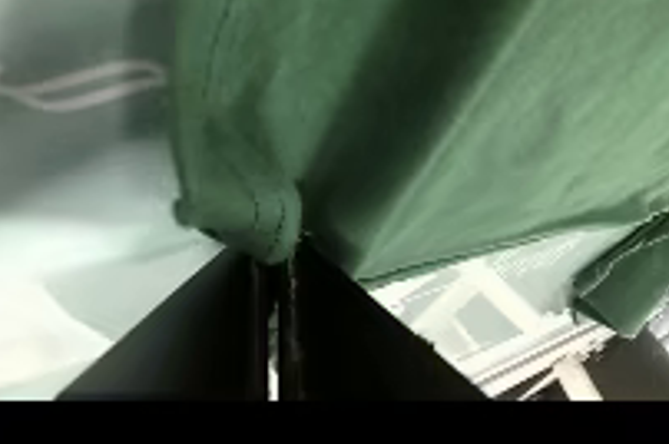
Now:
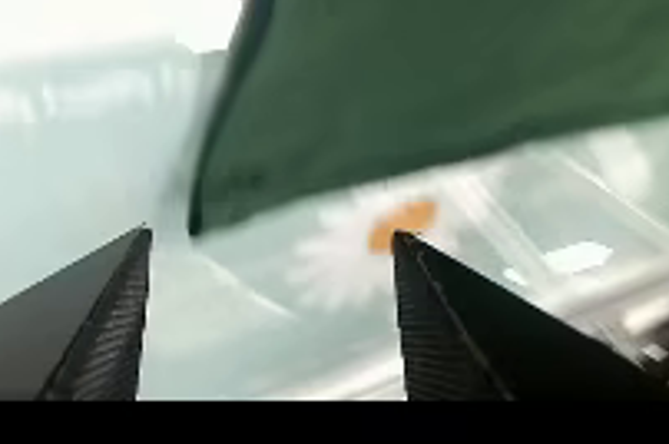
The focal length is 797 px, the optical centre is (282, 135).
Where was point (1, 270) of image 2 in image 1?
out of view
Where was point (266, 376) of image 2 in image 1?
out of view
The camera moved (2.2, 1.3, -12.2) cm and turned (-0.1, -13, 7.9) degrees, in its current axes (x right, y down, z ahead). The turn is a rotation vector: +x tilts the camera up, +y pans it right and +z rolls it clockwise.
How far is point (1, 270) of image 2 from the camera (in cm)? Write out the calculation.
Same point in image 1: out of view, so can't triangulate
Depth: about 26.1 cm
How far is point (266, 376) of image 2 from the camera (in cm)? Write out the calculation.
Same point in image 1: out of view, so can't triangulate
Depth: about 41.8 cm
